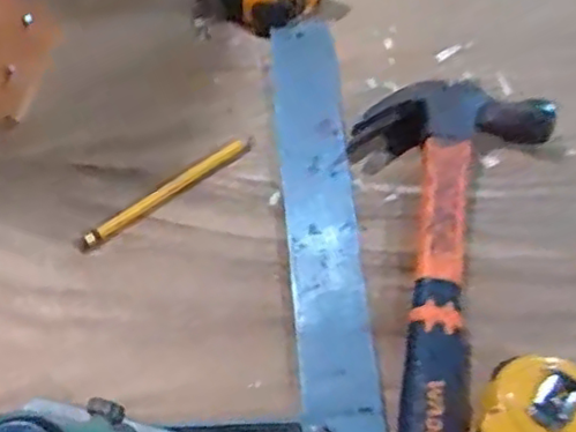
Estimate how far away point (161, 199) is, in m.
0.45
